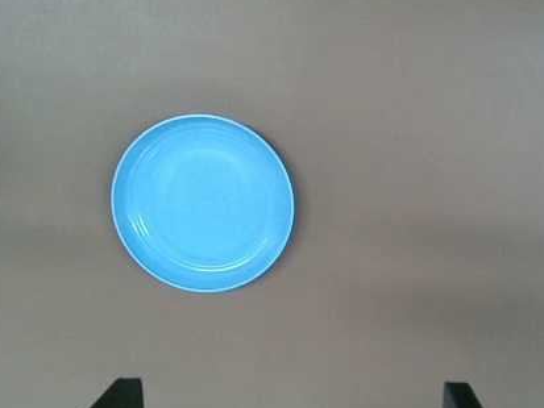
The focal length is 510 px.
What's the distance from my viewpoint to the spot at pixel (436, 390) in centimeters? 59.8 cm
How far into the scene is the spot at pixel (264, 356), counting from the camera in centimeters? 61.3 cm
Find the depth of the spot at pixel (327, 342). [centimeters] 60.2 cm
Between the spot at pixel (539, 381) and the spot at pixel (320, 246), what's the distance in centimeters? 31.6 cm
